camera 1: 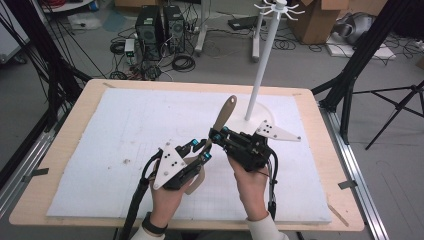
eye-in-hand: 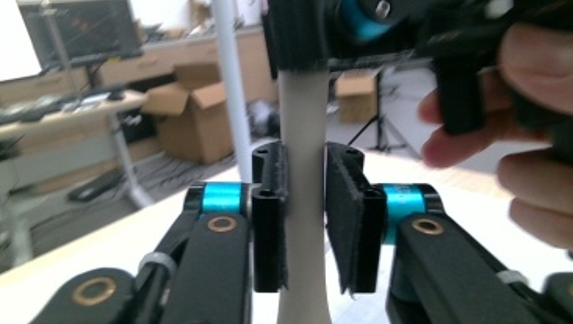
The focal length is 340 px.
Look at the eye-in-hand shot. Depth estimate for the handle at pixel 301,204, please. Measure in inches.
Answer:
3.8 inches, roughly.
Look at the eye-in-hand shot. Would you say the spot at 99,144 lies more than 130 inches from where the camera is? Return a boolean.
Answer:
false
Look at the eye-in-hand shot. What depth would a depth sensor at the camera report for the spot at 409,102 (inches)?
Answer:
Roughly 129.9 inches from the viewpoint.
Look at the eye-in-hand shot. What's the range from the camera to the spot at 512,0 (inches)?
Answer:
I'd say 4.3 inches.
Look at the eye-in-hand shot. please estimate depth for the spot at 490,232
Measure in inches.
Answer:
About 14.5 inches from the camera.
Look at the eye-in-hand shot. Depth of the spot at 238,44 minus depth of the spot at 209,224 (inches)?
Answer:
119.3 inches behind.
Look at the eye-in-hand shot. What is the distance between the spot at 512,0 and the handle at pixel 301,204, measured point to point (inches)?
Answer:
About 3.7 inches apart.
